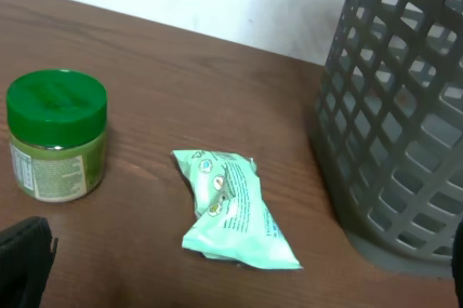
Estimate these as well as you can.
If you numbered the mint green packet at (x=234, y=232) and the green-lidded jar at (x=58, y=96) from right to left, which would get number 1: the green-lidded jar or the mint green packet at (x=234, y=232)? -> the mint green packet
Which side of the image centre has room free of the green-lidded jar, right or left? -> right
